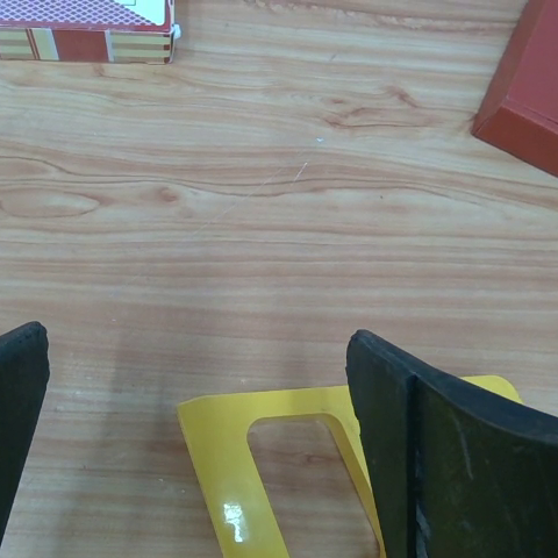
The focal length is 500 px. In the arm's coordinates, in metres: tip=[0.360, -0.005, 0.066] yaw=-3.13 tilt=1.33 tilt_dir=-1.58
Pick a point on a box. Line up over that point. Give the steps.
Box: at (38, 29)
Going straight down, the gripper lands at: (192, 380)
Gap right in the image: about -0.079 m
Gap up in the image: about 0.167 m
Image right, in the arm's axes = (cos(yaw), sin(yaw)) = (cos(-3.13), sin(-3.13)) = (-1.000, -0.012)
Image up, in the arm's axes = (-sin(yaw), cos(yaw)) = (0.012, -1.000)
Move = gap right * image right + gap up * image up = -0.079 * (-1.000, -0.012) + 0.167 * (0.012, -1.000) = (0.081, -0.166) m
Target = tip + move = (0.360, -0.005) + (0.081, -0.166) = (0.441, -0.171) m
Distance to move = sqrt(0.081^2 + (-0.166)^2) = 0.185 m
Lined up already (within 0.02 m)? 0.185 >= 0.02, so no
